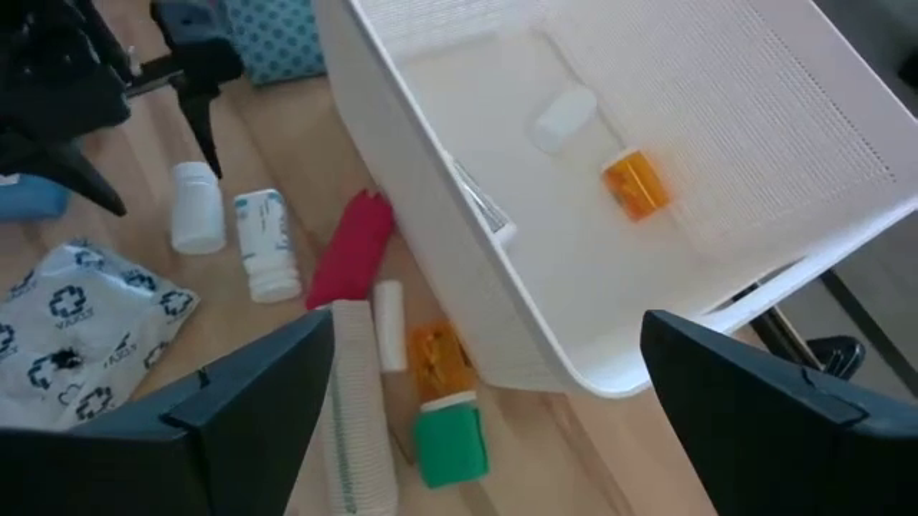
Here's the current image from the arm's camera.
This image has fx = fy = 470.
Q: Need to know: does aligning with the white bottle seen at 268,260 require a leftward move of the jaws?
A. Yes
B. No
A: A
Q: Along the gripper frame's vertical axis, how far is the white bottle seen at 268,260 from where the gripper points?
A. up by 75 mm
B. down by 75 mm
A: B
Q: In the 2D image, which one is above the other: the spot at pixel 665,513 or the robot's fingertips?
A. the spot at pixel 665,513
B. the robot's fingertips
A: B
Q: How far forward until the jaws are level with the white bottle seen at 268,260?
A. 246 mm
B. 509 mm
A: A
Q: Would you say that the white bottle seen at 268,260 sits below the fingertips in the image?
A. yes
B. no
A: B
